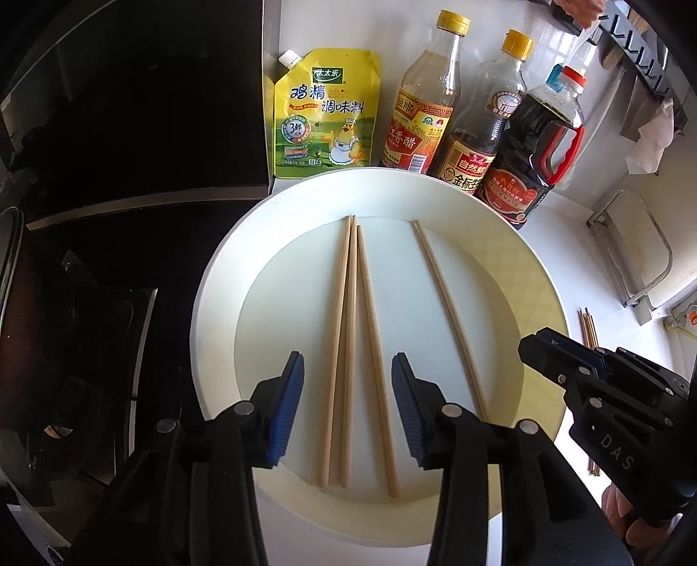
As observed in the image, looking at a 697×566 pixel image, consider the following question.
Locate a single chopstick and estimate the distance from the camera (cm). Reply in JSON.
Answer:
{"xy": [454, 315], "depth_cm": 22.2}

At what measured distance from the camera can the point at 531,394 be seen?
18.3cm

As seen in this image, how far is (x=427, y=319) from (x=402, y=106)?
219 mm

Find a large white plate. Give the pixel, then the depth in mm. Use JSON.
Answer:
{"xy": [218, 279], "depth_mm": 161}

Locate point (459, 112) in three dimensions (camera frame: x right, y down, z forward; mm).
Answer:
(129, -206, 237)

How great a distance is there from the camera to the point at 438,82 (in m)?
0.196

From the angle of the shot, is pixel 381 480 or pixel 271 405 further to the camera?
pixel 381 480

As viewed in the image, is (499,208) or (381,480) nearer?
(381,480)

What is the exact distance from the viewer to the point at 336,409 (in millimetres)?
174

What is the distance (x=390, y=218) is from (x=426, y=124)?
0.366 feet

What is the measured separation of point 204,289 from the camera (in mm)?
147

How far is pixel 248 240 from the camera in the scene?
7.33 inches

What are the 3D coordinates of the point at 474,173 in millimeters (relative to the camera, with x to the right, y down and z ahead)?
(153, -143, 275)

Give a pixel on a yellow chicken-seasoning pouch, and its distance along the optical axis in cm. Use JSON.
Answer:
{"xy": [325, 116], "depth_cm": 26.6}

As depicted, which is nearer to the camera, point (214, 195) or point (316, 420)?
point (316, 420)

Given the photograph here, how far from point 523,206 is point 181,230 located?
0.424m

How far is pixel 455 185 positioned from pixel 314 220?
0.186 m

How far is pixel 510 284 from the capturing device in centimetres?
23.5

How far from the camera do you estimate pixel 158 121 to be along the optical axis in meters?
0.186

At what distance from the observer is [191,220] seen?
26.7 centimetres

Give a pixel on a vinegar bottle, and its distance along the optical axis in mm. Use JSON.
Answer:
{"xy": [421, 109], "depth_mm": 217}

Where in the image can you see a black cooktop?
(109,196)
